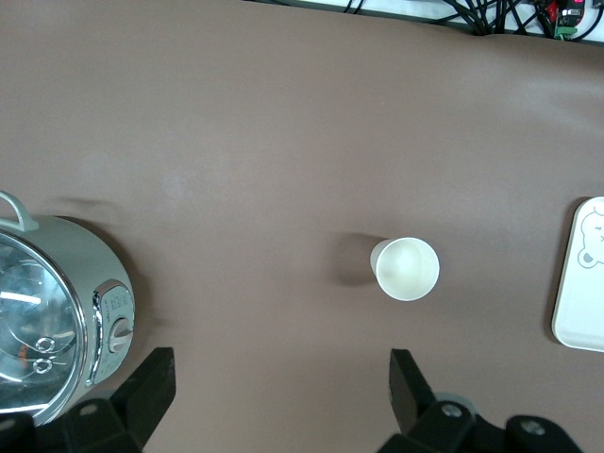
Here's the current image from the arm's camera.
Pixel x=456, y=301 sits 52.9 centimeters from the camera.
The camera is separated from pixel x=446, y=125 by 51.2 centimeters.
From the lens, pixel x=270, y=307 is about 52.1 centimeters away.
